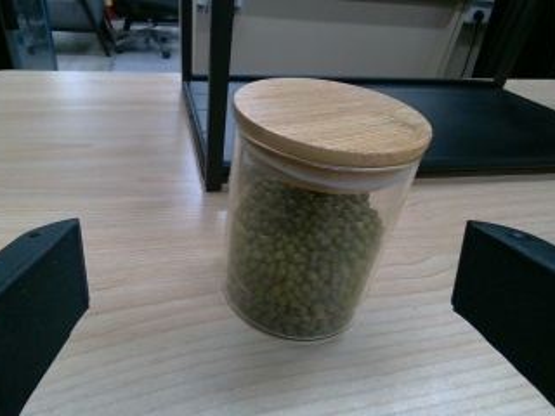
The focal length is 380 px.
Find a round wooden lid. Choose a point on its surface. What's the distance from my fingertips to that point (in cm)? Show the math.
Where the fingertips would meet: at (266, 233), depth ~ 11.4 cm
Round wooden lid: at (332, 123), depth ~ 11.8 cm
Ahead = object depth - fingertip depth = 11.8 - 11.4 = 0.4 cm
Right of the fingertips ~ 2.1 cm
Down from the fingertips ~ -3.4 cm
Distance = sqrt(ahead**2 + right**2 + down**2) = sqrt(0.4**2 + 2.1**2 + (-3.4)**2) = 4.0 cm
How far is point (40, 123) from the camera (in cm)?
30.4
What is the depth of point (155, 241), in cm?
19.6
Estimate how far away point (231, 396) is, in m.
0.131
